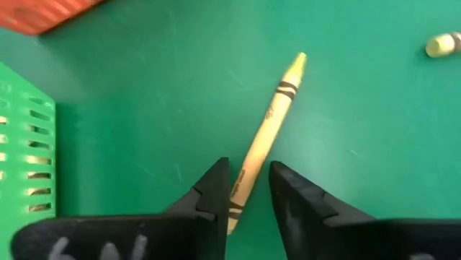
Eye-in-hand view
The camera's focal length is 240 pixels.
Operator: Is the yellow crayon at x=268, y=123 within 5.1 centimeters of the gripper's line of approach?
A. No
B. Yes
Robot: B
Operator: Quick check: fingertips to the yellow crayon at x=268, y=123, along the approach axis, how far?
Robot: 8 millimeters
